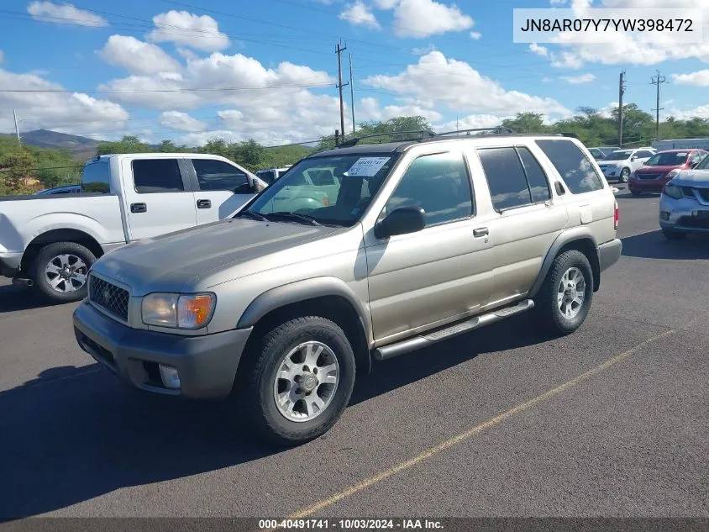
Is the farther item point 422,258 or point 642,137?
point 642,137

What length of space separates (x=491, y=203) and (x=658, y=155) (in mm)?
19642

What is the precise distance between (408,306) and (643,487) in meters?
1.77

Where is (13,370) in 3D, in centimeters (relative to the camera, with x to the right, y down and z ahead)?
(-302, 92, 522)

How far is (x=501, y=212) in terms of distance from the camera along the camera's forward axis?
189 inches

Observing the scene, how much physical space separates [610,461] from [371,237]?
1.95 m

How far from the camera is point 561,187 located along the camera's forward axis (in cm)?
543

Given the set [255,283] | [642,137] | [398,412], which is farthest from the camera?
[642,137]

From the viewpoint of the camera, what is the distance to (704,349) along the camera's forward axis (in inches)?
198

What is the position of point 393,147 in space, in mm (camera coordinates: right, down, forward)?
(299, -906, 4515)

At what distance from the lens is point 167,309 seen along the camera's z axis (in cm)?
329

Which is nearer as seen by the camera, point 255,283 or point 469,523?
point 469,523

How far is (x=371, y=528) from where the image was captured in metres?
2.85

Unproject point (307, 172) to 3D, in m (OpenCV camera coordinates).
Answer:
(-0.40, -0.80, 5.04)

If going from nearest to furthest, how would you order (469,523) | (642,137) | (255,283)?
(469,523), (255,283), (642,137)

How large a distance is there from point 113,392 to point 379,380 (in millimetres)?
2074

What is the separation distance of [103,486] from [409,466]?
171 cm

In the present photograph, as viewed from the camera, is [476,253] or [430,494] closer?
[430,494]

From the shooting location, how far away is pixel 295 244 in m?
3.66

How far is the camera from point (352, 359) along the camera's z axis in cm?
377

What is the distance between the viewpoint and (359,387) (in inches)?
179

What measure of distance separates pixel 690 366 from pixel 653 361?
0.26m

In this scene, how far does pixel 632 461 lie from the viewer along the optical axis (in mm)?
3317
